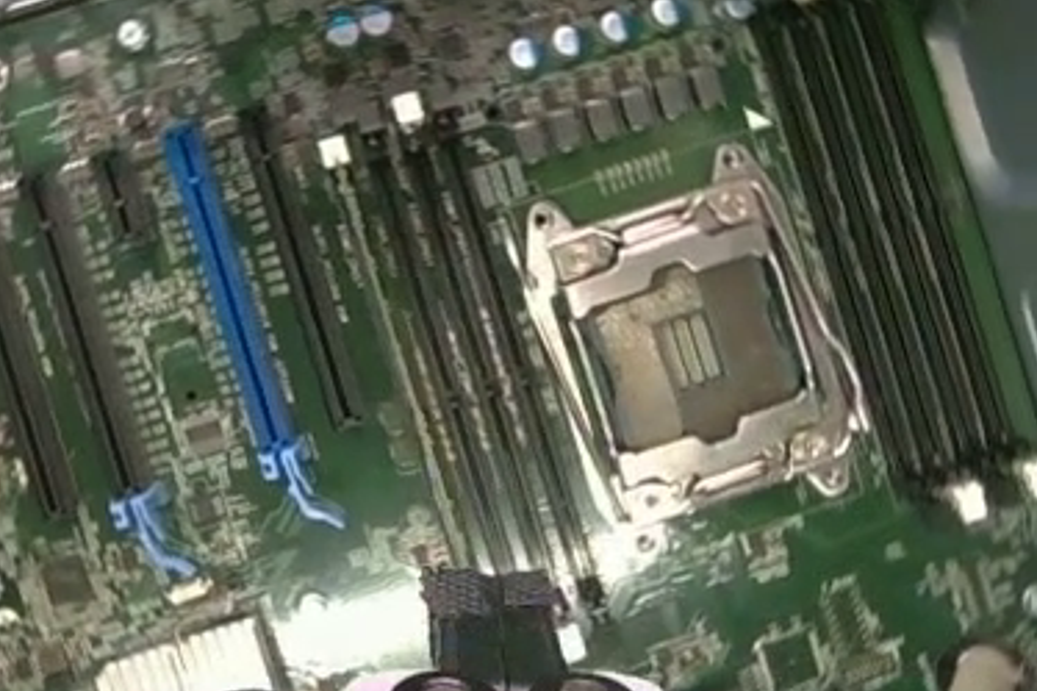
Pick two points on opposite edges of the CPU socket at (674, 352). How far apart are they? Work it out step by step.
Actual span ≈ 7.5 cm
Edges: (569, 394), (814, 297)
Span in pixels = √((814 − 569)² + (394 − 297)²) = 264 px
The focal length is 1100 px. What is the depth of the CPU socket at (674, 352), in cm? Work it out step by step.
Depth = focal length × actual span / span in pixels = 1100 × 7.5 / 264 = 31.2 cm
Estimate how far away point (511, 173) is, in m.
0.308
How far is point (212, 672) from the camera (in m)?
0.295
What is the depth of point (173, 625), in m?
0.302
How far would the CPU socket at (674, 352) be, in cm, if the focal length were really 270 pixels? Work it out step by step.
Depth = focal length × actual span / span in pixels = 270 × 7.5 / 264 = 7.7 cm
